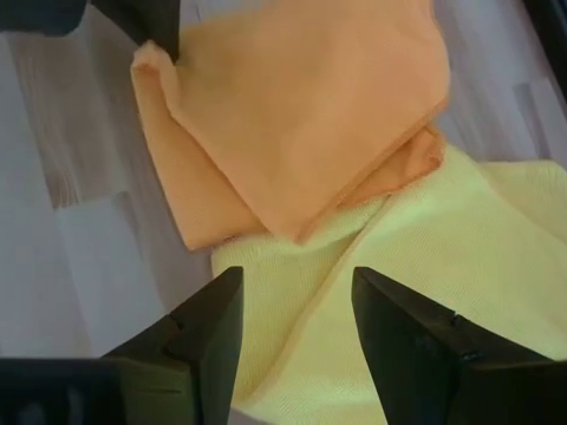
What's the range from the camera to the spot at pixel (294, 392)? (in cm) roughly 21.5 cm
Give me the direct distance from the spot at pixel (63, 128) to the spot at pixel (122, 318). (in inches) roughly 4.7 in
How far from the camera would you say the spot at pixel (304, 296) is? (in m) roughly 0.238 m
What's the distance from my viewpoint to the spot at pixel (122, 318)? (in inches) roughly 8.4 in
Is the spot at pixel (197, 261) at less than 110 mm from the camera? no
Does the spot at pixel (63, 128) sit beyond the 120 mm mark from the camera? yes
